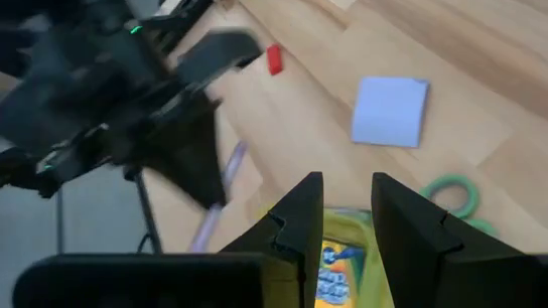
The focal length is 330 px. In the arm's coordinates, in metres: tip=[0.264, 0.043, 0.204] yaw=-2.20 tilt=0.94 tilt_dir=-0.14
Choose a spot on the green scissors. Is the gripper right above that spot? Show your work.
Green scissors: pixel (450, 180)
Spot straight below the gripper: (471, 244)
Error right in the picture ≈ -0.008 m
Error up in the picture ≈ 0.056 m
Picture right, in the arm's axes = (cos(yaw), sin(yaw)) = (cos(-2.20), sin(-2.20)) = (-0.589, -0.808)
Picture up, in the arm's axes = (-sin(yaw), cos(yaw)) = (0.808, -0.589)
Move = error right * picture right + error up * picture up = -0.008 * (-0.589, -0.808) + 0.056 * (0.808, -0.589) = (0.050, -0.027) m
Target = tip + move = (0.264, 0.043) + (0.050, -0.027) = (0.314, 0.016) m
Length of the move = sqrt(0.050^2 + (-0.027)^2) = 0.057 m
Lined up (within 0.02 m)? 0.057 >= 0.02, so no
